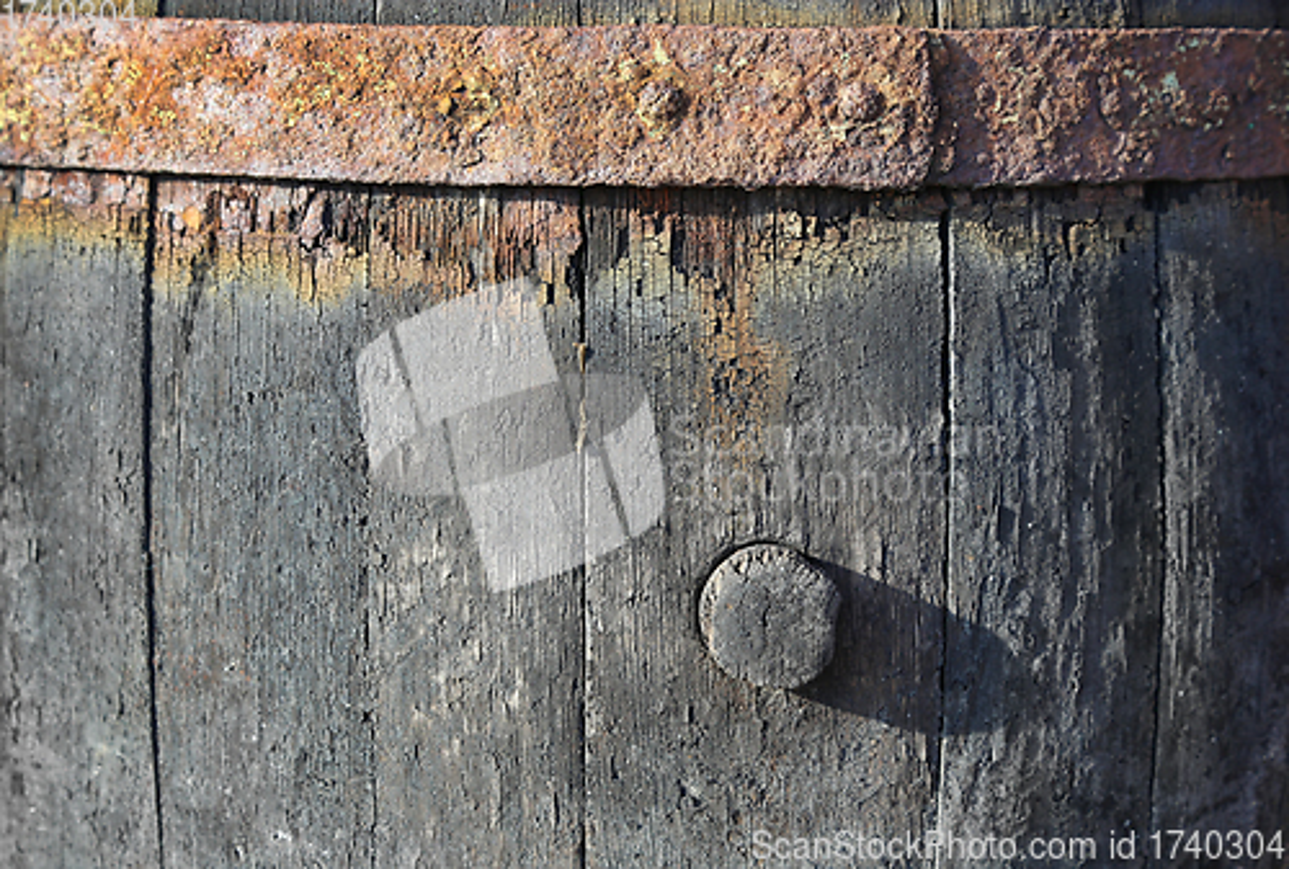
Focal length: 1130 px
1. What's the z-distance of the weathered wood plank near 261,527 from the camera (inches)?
13.4 in.
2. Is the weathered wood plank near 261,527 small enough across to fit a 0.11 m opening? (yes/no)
Yes.
